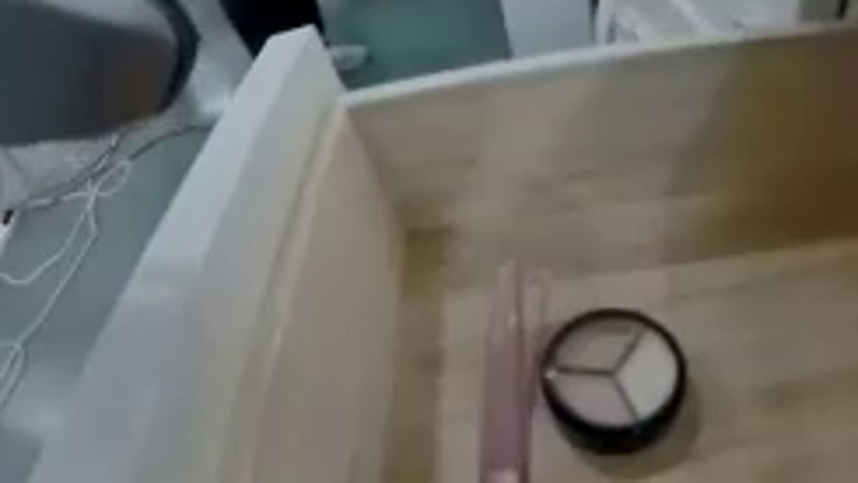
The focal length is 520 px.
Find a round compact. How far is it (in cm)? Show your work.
Pixel: (611, 376)
Endpoints: (614, 309), (614, 456)
Size in the image = 456 − 309 = 147 px
Actual size ≈ 5.2 cm
Distance from the camera = focal length × actual size ÷ size in the image = 520 × 5.2 ÷ 147 = 18.4 cm
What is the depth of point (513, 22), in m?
1.294
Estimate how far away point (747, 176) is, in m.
0.222
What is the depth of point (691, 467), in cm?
16.6
